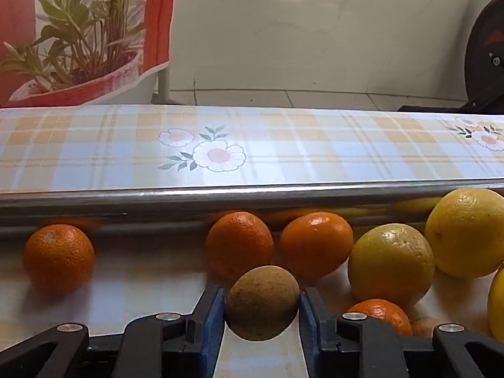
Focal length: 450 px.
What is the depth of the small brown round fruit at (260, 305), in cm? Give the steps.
Actual size ≈ 2.7 cm
Endpoints: (237, 336), (287, 271)
Apparent size = sqrt((287 - 237)^2 + (336 - 271)^2) = 82 px
Distance from the camera = focal length * actual size / apparent size = 450 * 2.7 / 82 = 14.8 cm
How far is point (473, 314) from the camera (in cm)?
23.6
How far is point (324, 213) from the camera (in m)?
0.243
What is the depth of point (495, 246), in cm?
23.0
